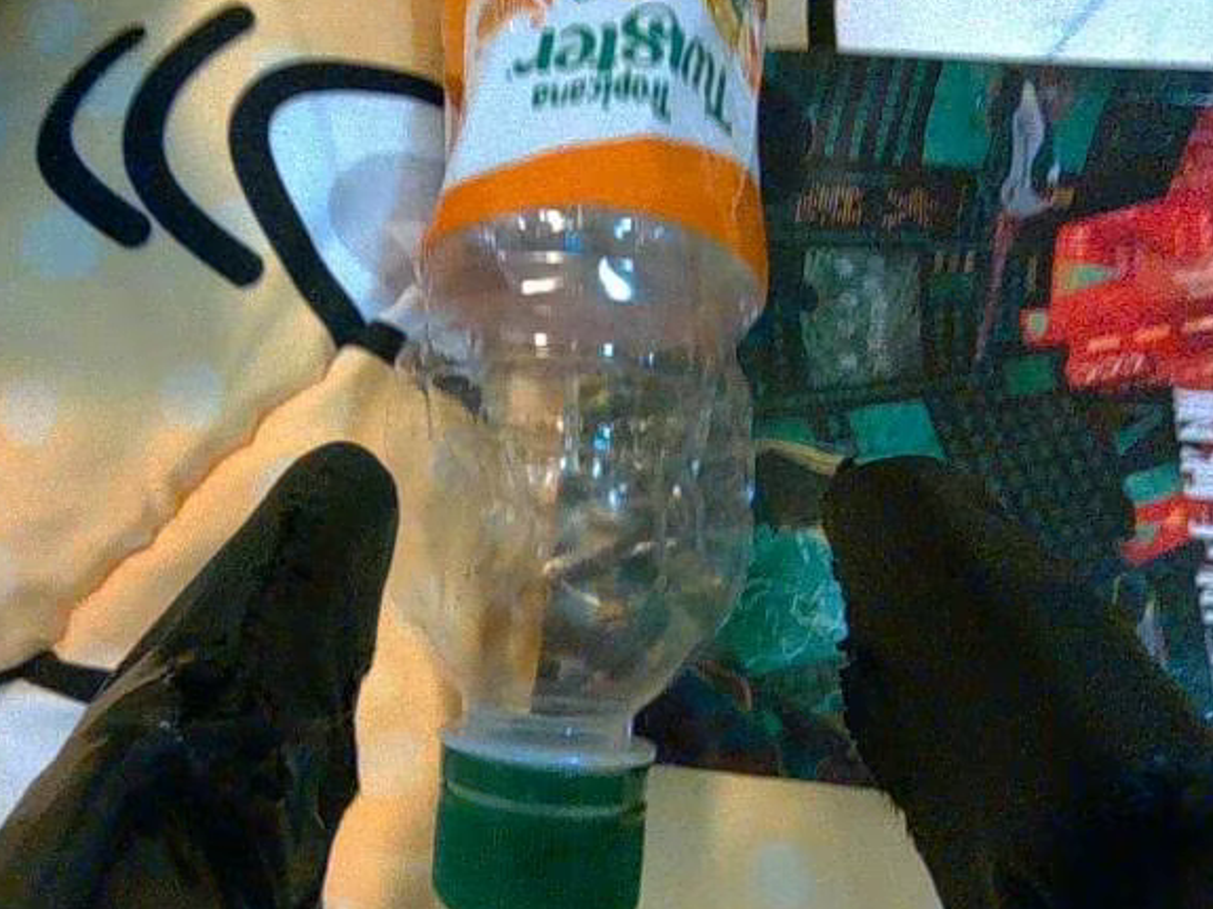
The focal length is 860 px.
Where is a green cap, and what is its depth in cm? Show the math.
Location: (538, 846)
Edge pixels: (438, 834), (642, 854)
Size in pixels = √((642 - 438)² + (854 - 834)²) = 205 px
Actual size ≈ 2.6 cm
Depth = focal length × actual size / size in pixels = 860 × 2.6 / 205 = 10.9 cm
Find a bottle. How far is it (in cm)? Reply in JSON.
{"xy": [595, 260], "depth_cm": 11.5}
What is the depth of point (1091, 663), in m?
0.062
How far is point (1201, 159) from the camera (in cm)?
15.3
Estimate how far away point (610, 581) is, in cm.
11.0
